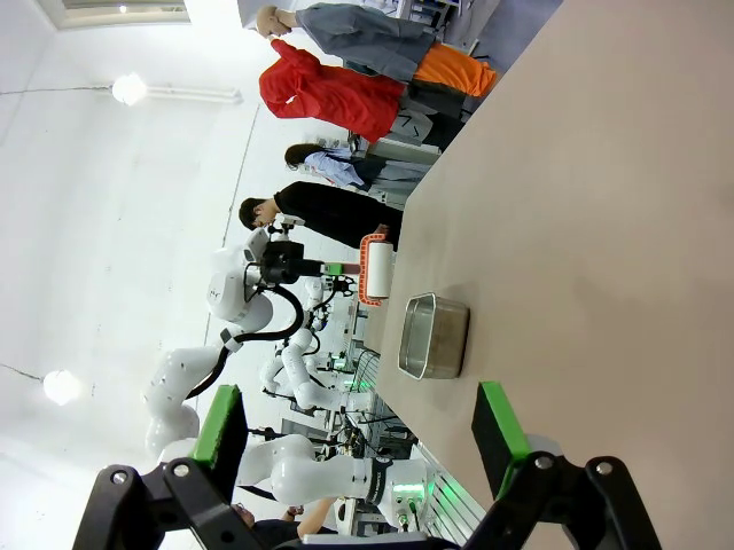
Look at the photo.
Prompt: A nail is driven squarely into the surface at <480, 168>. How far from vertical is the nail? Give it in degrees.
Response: About 0 deg.

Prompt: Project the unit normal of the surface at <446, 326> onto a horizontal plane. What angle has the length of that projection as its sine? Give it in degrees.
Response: About 79 deg.

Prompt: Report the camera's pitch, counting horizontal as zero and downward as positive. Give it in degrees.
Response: About 7 deg.

